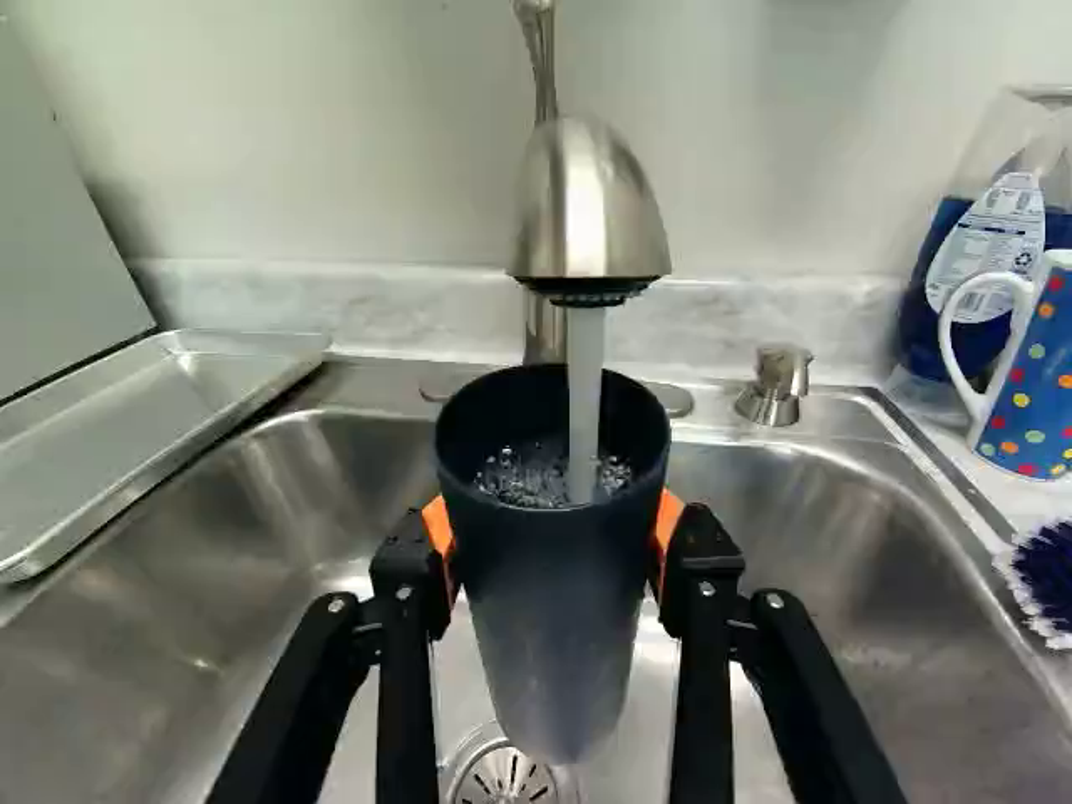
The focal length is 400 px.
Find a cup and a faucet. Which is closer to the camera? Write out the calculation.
Cup: pixel (1007, 426), depth: about 28.1 cm
Faucet: pixel (767, 401), depth: about 34.2 cm
Comparison: 28.1 < 34.2
Closer to the camera: cup
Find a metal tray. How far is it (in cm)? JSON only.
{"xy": [121, 426], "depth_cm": 36.4}
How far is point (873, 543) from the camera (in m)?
0.298
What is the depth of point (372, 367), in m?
0.446
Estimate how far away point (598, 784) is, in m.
0.310
